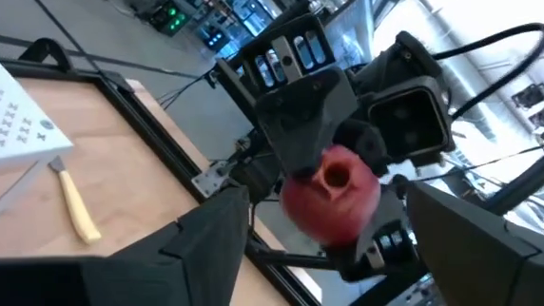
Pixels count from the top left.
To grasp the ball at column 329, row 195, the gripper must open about 40 millimetres.
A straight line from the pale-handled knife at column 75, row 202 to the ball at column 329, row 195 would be 393 millimetres long.
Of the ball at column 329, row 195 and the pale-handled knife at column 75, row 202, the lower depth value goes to the ball.
